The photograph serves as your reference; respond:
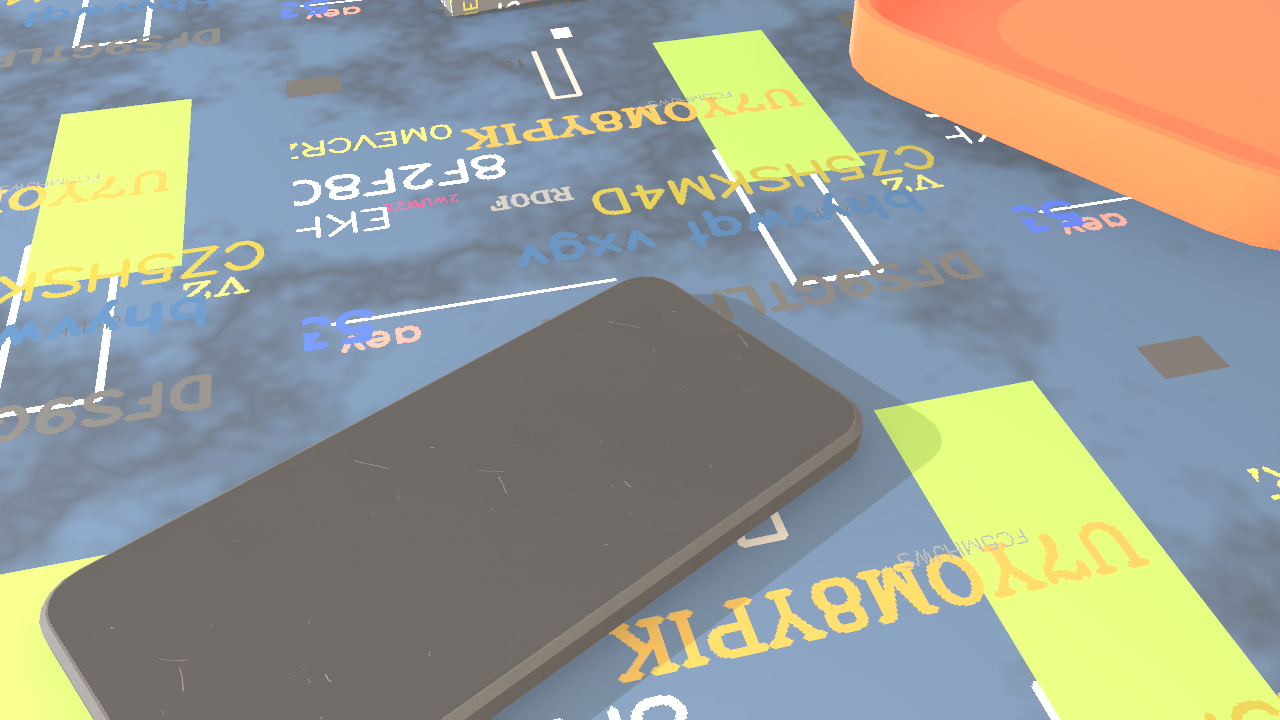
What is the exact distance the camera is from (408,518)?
238mm

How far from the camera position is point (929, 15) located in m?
0.428

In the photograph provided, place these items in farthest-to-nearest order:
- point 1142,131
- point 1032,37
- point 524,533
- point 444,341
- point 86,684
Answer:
point 1032,37, point 1142,131, point 444,341, point 524,533, point 86,684

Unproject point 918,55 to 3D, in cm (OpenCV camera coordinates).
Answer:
(8.8, -9.6, 37.4)

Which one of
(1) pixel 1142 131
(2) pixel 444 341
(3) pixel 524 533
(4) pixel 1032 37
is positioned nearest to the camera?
(3) pixel 524 533

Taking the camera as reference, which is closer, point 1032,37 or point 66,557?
point 66,557

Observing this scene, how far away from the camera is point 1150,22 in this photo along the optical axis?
423mm

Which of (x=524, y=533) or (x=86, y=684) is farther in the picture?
(x=524, y=533)

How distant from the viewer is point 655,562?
22.9 centimetres

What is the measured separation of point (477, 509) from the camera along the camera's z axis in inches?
9.45

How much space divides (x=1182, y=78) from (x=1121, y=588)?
0.225 metres

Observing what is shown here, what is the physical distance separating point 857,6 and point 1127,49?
9.6 cm

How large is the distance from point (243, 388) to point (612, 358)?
0.088m

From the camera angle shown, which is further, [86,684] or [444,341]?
[444,341]

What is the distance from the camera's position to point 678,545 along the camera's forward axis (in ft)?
0.763

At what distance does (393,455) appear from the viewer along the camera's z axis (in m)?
0.252

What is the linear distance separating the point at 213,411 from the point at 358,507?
2.24 inches

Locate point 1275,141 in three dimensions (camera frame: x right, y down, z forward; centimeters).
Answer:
(19.3, -6.6, 35.9)

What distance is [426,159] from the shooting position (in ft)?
1.181

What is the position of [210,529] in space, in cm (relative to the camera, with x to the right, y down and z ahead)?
(-8.6, 3.4, 23.6)

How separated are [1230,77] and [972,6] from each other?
0.092m

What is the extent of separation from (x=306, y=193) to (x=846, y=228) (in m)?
0.156

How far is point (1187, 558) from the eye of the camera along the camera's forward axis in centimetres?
24.0
